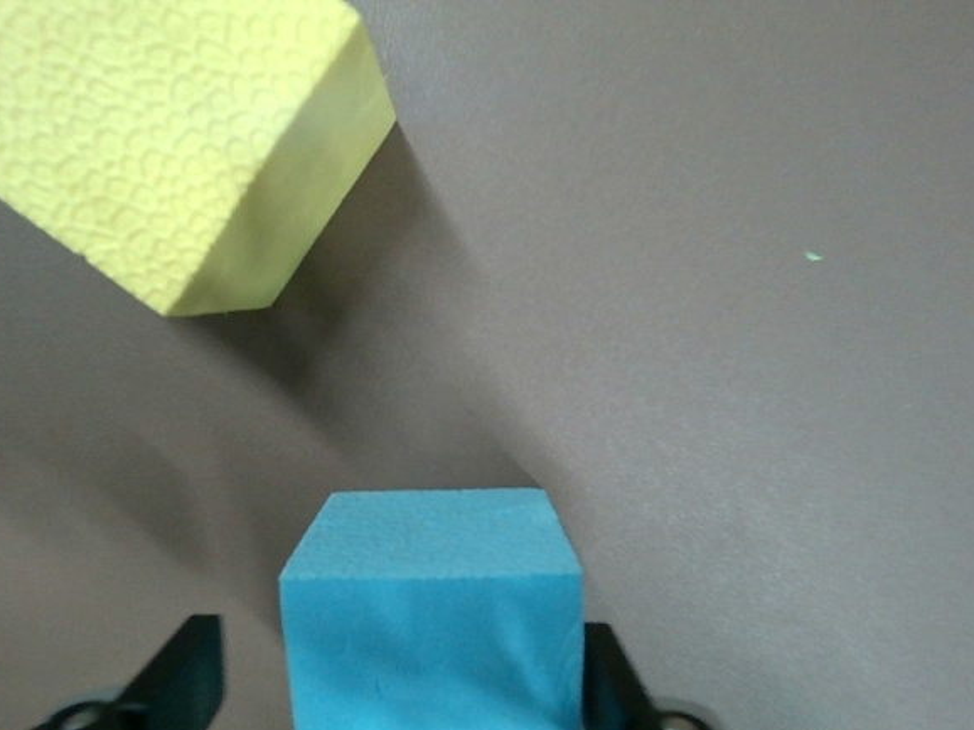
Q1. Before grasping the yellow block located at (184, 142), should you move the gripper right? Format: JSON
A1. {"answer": false}

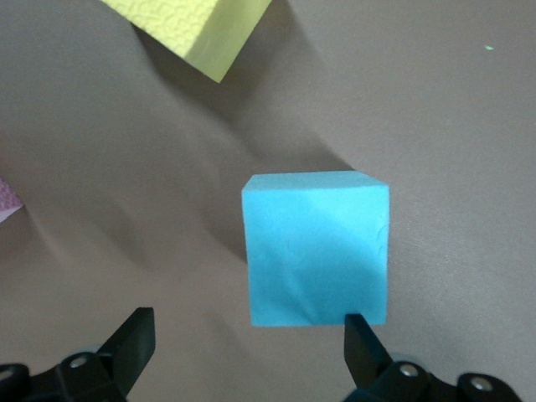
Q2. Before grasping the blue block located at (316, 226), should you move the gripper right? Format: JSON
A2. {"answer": true}

